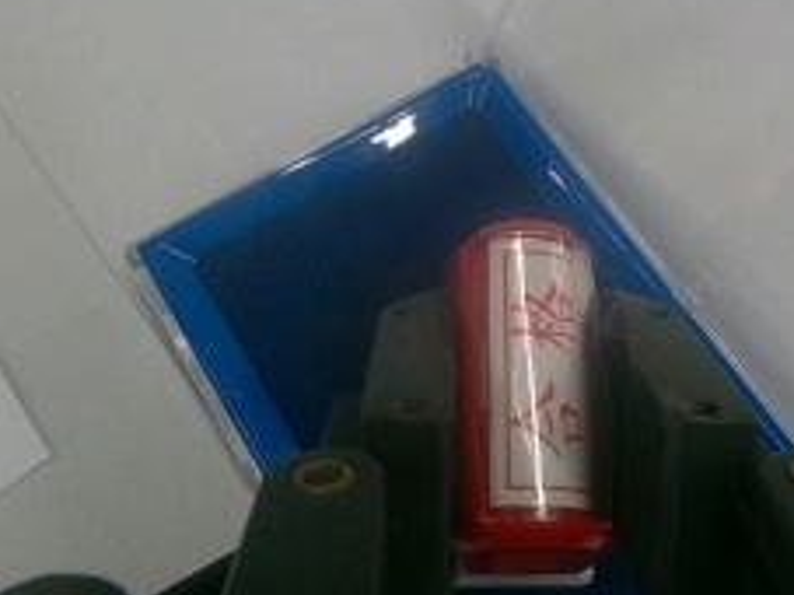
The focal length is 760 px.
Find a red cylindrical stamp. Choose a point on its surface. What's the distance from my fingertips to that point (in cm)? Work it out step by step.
Where the fingertips would meet: pixel (517, 358), depth ≈ 11.2 cm
Red cylindrical stamp: pixel (533, 530), depth ≈ 8.3 cm
Ahead = object depth − fingertip depth = 8.3 − 11.2 = -2.9 cm
Right of the fingertips ≈ 0.0 cm
Down from the fingertips ≈ 1.7 cm
Distance = √(ahead² + right² + down²) = √((-2.9)² + 0.0² + 1.7²) = 3.4 cm
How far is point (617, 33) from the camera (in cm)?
18.6
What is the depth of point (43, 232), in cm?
16.5
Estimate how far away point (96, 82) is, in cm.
17.9
